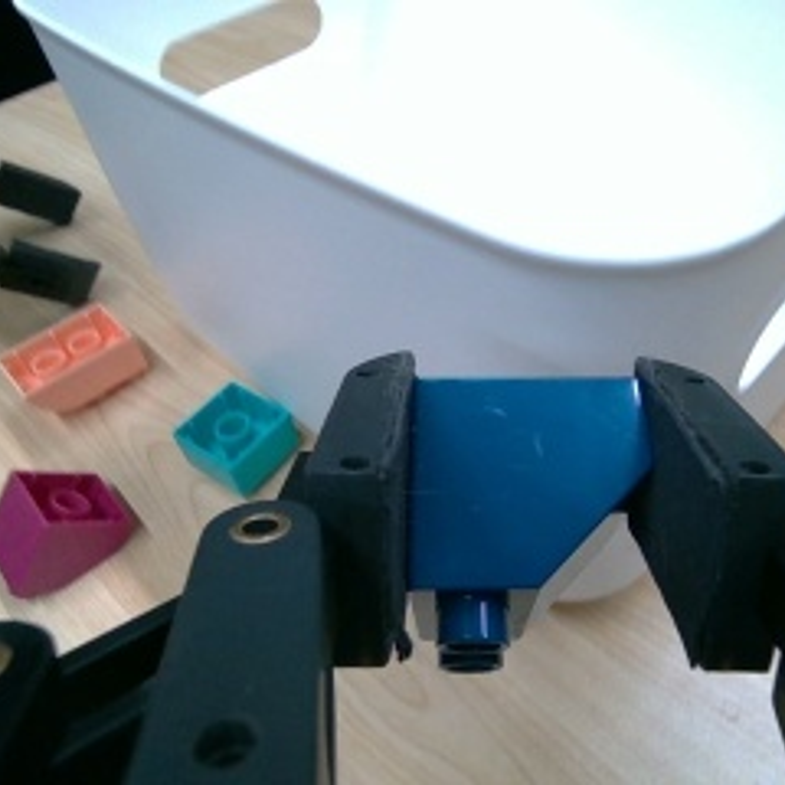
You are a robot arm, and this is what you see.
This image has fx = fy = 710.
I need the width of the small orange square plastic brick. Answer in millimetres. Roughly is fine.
49 mm.
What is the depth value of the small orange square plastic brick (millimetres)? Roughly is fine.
297 mm.
